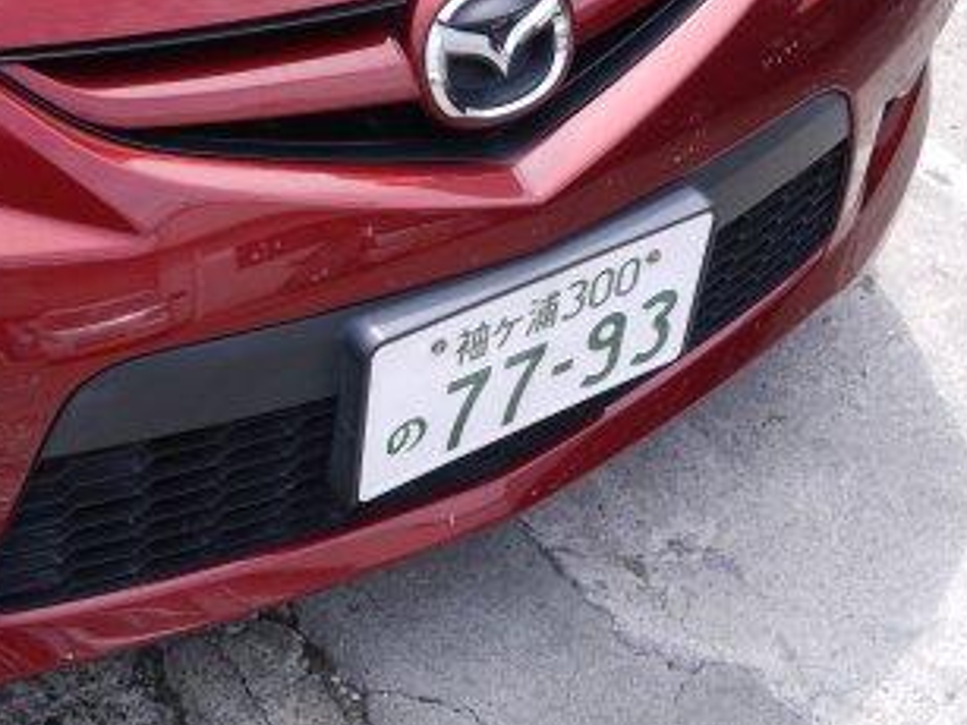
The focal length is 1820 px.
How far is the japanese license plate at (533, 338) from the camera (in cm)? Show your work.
Opposite edges: (357, 500), (711, 212)
Real size: about 36.1 cm
Size in pixels = sqrt((711 - 357)^2 + (500 - 212)^2) = 456 px
Distance from the camera = focal length * real size / size in pixels = 1820 * 36.1 / 456 = 144.1 cm
